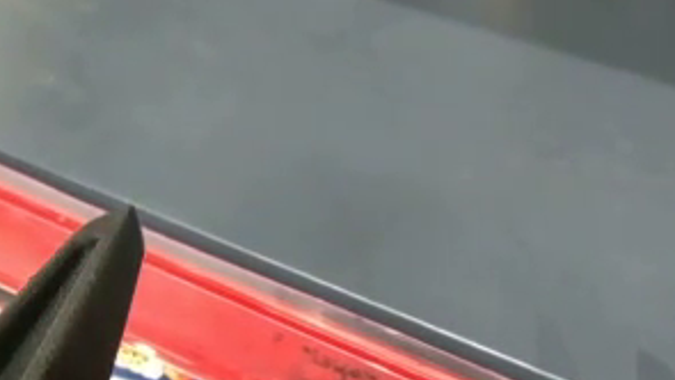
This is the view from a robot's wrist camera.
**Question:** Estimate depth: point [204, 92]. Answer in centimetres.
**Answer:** ~26.6 centimetres

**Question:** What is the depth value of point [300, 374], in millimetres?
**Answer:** ~218 millimetres

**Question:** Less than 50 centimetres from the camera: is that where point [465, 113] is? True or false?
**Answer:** true

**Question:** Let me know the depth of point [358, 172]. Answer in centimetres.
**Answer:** ~24.0 centimetres

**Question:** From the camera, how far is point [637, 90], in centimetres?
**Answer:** ~25.7 centimetres

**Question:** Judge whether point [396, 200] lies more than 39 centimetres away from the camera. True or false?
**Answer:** false

